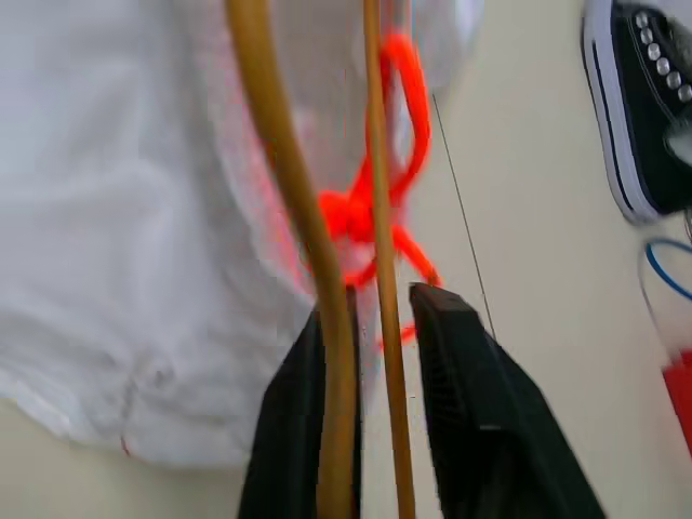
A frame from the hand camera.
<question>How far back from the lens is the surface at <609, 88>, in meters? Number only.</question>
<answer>0.408</answer>
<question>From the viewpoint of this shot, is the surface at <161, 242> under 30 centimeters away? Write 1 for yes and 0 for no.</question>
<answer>1</answer>
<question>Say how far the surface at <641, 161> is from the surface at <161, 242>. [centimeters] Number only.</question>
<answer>41.7</answer>
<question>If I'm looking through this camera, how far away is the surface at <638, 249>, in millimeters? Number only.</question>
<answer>410</answer>
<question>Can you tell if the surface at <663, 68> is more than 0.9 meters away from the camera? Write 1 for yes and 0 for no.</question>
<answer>0</answer>
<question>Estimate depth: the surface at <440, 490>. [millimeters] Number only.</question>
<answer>72</answer>
